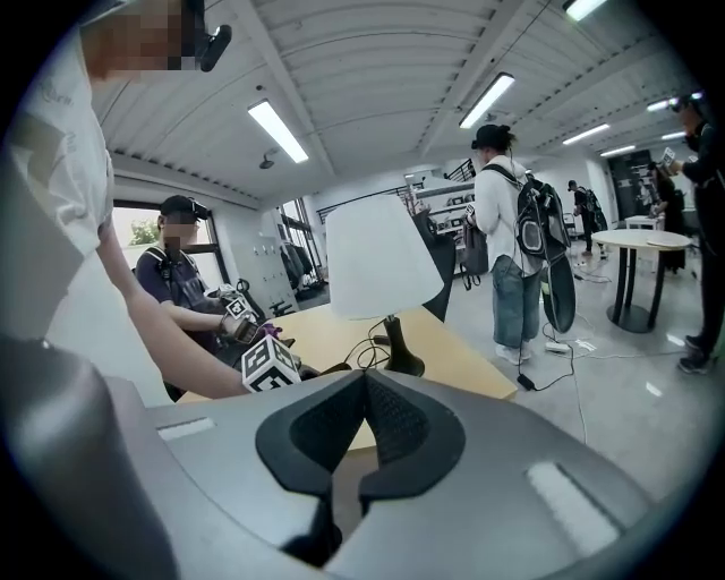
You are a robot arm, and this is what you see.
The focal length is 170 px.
Judging from the image, how far is the spot at x=380, y=154 from the spot at x=402, y=155 in metres? Return JSON. Answer: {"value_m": 0.55}
Distance from camera: which is greater, the spot at x=380, y=154 or the spot at x=224, y=256? Return JSON. Answer: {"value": "spot at x=380, y=154"}
How far is the spot at x=240, y=227 located from the spot at x=244, y=148 in metres? Return JSON. Answer: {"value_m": 1.51}
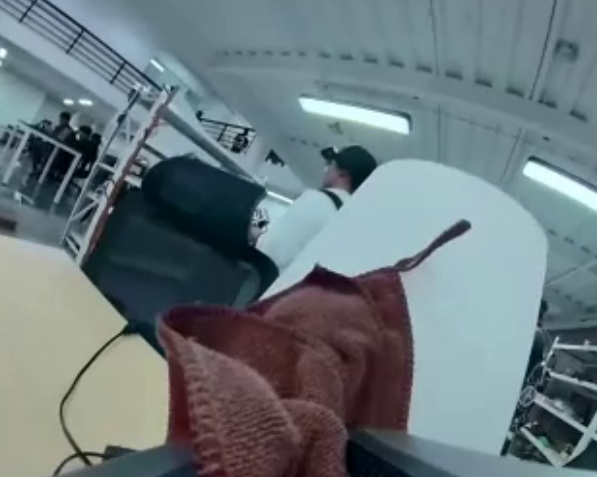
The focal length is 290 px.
Judging from the image, how far is the spot at x=289, y=18 from the spot at x=522, y=55 in metres? Return JSON. Answer: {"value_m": 1.87}
Distance from camera: which is greater, the spot at x=477, y=66 or the spot at x=301, y=37? Return JSON. Answer: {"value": "spot at x=301, y=37"}
How far is the spot at x=477, y=66 located from the spot at x=568, y=233 in metres? Return JSON. Answer: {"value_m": 2.34}
